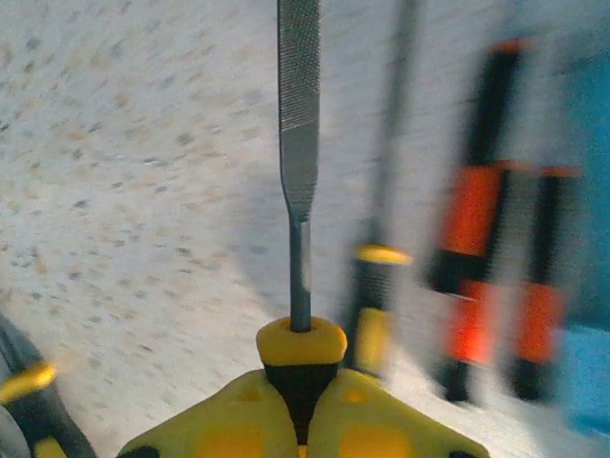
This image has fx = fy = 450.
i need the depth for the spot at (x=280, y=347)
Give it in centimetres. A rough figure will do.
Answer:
Somewhere near 9 cm.
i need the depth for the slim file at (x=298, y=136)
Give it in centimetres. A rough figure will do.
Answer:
Somewhere near 8 cm.
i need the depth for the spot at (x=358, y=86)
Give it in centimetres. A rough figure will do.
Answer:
Somewhere near 16 cm.
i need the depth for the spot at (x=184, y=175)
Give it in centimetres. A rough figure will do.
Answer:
Somewhere near 15 cm.
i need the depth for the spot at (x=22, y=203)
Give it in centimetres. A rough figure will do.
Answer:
Somewhere near 14 cm.
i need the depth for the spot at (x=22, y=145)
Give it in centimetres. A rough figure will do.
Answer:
Somewhere near 13 cm.
